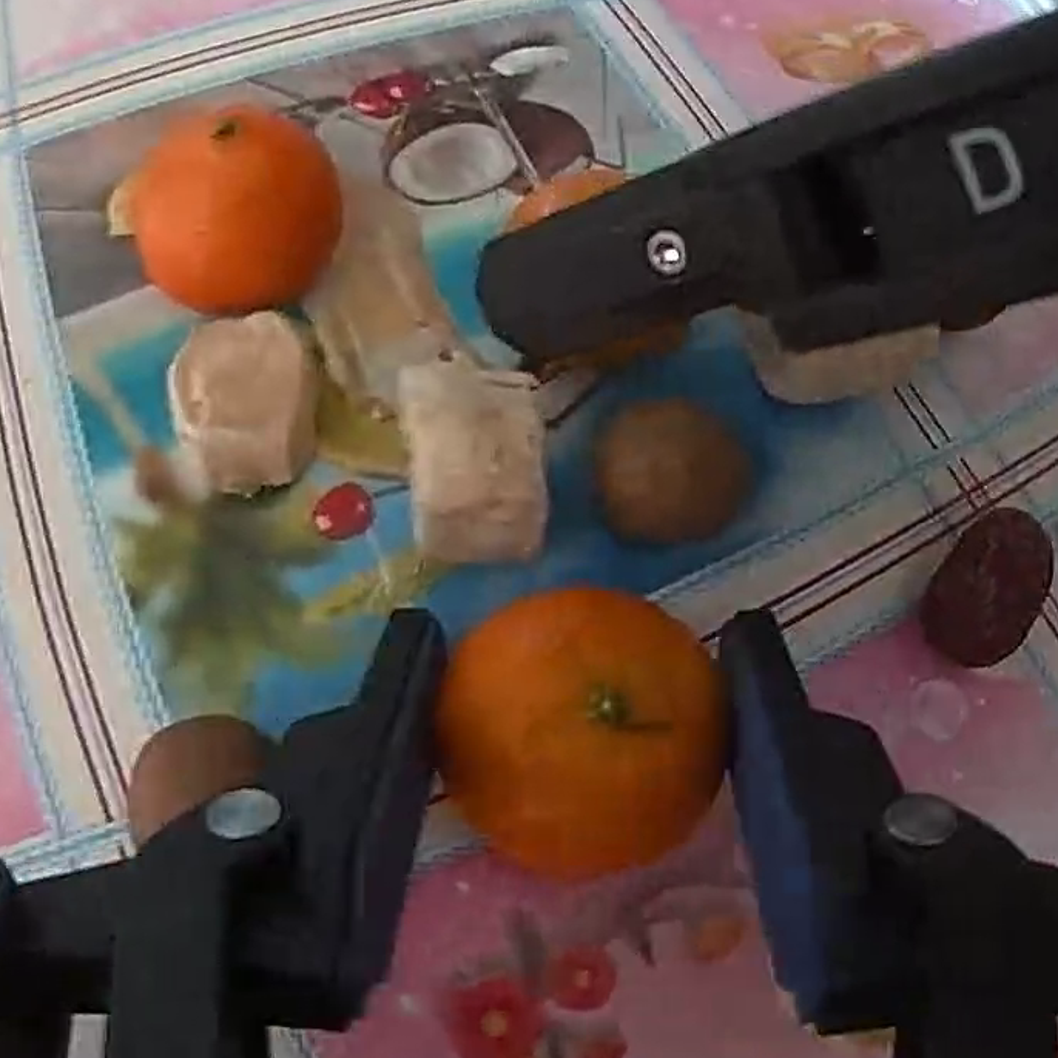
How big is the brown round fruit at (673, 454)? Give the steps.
True size ≈ 2.1 cm
Opposite edges: (668, 397), (682, 546)
Size in the image = √((682 - 668)² + (546 - 397)²) = 150 px
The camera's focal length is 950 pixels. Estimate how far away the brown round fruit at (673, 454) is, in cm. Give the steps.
Depth = focal length · true size / size in the image = 950 · 2.1 / 150 = 13.3 cm
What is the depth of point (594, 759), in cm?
9.5
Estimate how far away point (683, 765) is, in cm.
9.9
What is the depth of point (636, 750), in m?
0.096
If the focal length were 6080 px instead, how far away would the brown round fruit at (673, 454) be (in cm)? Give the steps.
Depth = focal length · true size / size in the image = 6080 · 2.1 / 150 = 85.1 cm
